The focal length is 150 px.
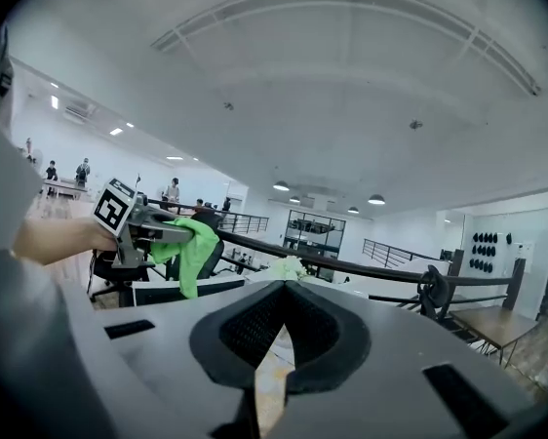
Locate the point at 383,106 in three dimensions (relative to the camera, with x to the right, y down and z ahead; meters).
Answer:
(2.045, -2.108, 1.878)

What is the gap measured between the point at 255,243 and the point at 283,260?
27.72 inches

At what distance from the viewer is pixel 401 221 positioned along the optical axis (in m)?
4.388

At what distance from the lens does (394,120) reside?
80.49 inches

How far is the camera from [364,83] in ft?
5.069

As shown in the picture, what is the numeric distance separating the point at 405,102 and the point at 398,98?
6.98 inches

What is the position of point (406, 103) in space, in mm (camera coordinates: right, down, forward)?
(2332, -2037, 1560)

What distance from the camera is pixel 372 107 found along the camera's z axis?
2.010 meters

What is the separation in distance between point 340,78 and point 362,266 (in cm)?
271.8

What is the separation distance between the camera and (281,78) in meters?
1.899

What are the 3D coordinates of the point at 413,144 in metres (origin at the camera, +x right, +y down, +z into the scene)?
(3.303, -1.730, 2.351)

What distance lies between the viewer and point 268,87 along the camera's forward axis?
2092 mm

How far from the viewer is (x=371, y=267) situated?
0.975m

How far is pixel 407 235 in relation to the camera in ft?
12.790

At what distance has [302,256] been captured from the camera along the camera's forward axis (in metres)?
1.095

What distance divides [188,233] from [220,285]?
26.5 cm

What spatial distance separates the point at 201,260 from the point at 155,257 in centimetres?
9.6
